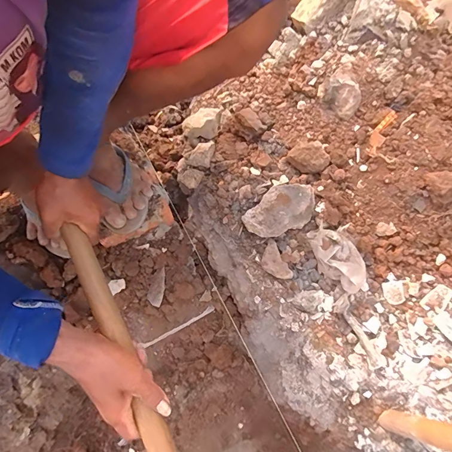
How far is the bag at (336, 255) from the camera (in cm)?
61.7
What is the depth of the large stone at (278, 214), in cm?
64.6
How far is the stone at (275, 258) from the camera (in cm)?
63.7
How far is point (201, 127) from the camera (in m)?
0.717
